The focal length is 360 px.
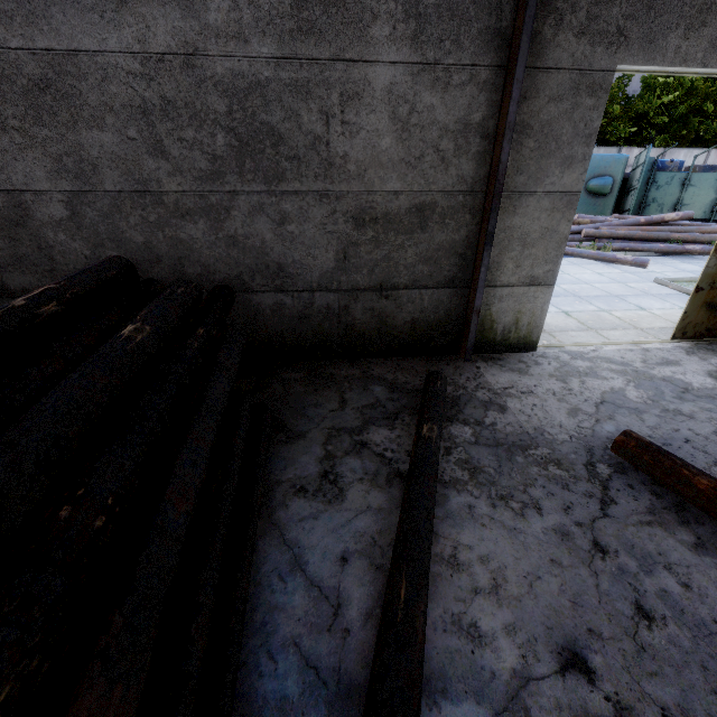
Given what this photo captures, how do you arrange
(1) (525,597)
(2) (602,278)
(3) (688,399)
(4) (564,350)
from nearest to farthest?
(1) (525,597), (3) (688,399), (4) (564,350), (2) (602,278)

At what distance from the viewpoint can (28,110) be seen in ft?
13.0

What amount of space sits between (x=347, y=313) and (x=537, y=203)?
3071 millimetres

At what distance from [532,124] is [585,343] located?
3.82 metres

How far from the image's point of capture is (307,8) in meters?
3.79

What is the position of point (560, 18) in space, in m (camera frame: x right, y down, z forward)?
(2.28, -3.83, 4.04)

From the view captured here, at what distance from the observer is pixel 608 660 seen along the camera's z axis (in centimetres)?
237

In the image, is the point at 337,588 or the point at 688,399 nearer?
the point at 337,588

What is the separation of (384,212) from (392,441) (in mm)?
3025

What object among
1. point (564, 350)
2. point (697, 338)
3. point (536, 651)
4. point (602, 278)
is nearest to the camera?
point (536, 651)

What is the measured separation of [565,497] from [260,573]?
9.52 ft

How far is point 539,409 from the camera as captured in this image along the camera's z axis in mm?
4766

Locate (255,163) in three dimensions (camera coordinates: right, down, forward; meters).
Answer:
(-1.26, -2.41, 4.42)

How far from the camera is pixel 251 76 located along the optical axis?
13.2 feet

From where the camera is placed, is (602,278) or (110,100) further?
(602,278)

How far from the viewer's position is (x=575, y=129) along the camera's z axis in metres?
4.60

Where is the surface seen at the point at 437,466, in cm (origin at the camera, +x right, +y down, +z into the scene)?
(78, 107, 356)

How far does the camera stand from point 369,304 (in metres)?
5.46

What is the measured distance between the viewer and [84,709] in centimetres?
129

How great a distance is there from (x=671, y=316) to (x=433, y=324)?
6.21 metres

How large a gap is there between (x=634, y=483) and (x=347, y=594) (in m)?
3.12

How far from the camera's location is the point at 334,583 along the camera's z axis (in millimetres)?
2785
